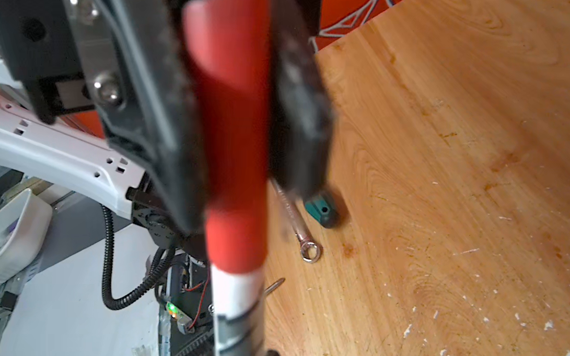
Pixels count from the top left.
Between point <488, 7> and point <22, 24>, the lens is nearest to point <22, 24>.
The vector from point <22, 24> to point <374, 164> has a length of 0.39m.
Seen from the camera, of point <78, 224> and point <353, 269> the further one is point <78, 224>.
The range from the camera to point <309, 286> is 0.38m.
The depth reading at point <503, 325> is 0.30m.
